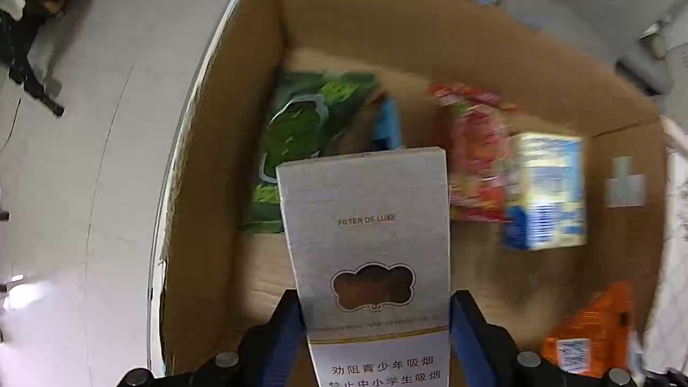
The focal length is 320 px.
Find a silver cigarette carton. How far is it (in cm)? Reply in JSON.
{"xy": [367, 242], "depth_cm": 10.5}
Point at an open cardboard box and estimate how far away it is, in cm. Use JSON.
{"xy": [204, 190], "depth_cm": 17.1}
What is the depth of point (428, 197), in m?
0.10
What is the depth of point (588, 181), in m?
0.33
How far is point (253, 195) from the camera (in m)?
0.23
